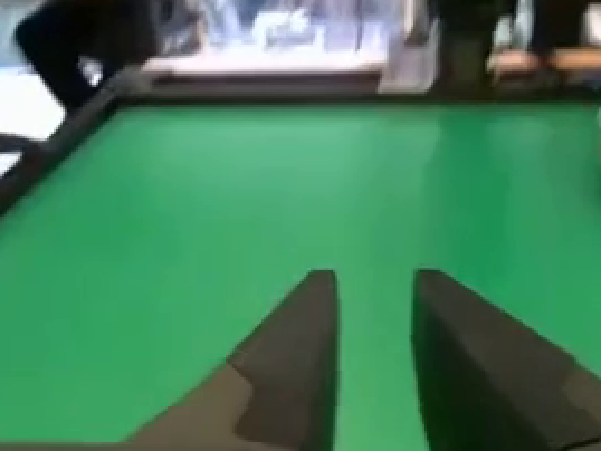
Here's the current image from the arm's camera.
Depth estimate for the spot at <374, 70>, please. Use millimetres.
roughly 742 mm
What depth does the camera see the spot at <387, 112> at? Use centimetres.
roughly 68.7 cm
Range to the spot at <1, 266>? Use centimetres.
roughly 50.0 cm
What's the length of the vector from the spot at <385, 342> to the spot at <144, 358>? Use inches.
roughly 5.3 in
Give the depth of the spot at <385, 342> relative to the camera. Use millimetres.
roughly 403 mm
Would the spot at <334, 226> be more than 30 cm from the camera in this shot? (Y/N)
Y
